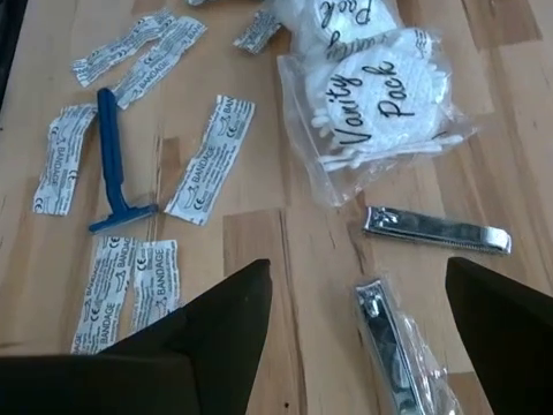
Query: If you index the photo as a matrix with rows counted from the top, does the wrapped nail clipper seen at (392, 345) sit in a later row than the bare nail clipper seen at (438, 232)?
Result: yes
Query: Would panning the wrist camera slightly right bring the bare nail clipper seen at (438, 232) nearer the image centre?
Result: yes
